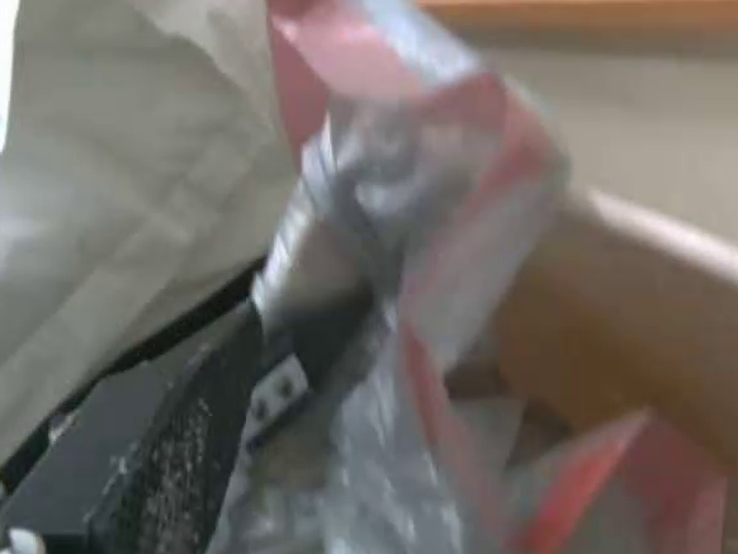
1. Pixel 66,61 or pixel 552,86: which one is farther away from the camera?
pixel 552,86
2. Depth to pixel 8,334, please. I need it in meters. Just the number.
0.322
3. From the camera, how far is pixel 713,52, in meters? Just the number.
0.313
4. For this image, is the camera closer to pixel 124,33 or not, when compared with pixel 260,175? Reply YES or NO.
YES
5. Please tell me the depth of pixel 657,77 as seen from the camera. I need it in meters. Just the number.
0.347
